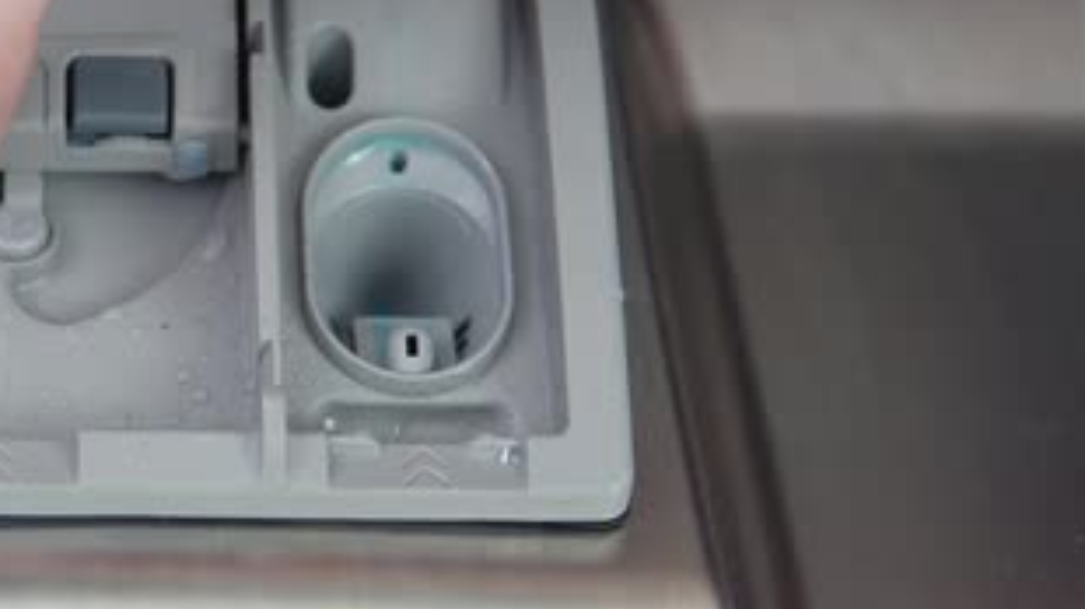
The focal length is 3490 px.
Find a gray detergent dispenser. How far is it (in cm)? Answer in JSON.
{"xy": [159, 201], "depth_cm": 56.9}
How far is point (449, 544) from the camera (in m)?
0.560
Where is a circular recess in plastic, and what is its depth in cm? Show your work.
Position in the image: (407, 257)
Endpoints: (390, 120), (425, 393)
Apparent size = √((425 - 390)² + (393 - 120)²) = 275 px
Actual size ≈ 4.5 cm
Distance from the camera = focal length · actual size / apparent size = 3490 · 4.5 / 275 = 57.1 cm
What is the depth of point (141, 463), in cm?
54.0
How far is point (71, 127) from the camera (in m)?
0.557
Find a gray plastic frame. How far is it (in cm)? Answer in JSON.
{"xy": [285, 379], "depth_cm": 54.7}
